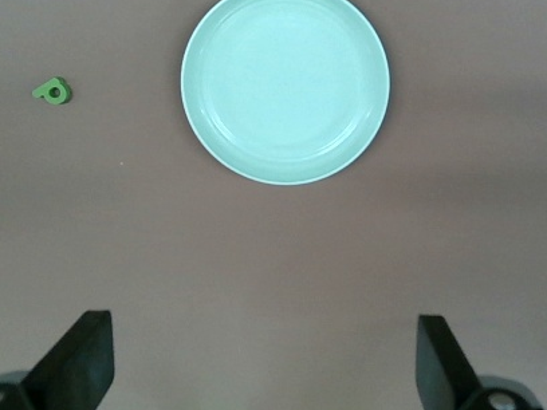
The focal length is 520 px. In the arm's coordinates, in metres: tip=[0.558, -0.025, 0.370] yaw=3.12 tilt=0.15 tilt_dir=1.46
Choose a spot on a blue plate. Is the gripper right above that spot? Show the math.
Blue plate: at (287, 74)
Going straight down, the gripper lands at: (293, 99)
Offset right in the image ~ -0.006 m
Offset up in the image ~ 0.025 m
Image right, in the arm's axes = (cos(yaw), sin(yaw)) = (cos(3.12), sin(3.12)) = (-1.000, 0.022)
Image up, in the arm's axes = (-sin(yaw), cos(yaw)) = (-0.022, -1.000)
Move = offset right * image right + offset up * image up = -0.006 * (-1.000, 0.022) + 0.025 * (-0.022, -1.000) = (0.005, -0.025) m
Goal = tip + move = (0.558, -0.025) + (0.005, -0.025) = (0.563, -0.050) m
Length of the move = sqrt(0.005**2 + (-0.025)**2) = 0.025 m
Lined up (within 0.02 m)? 0.025 >= 0.02, so no
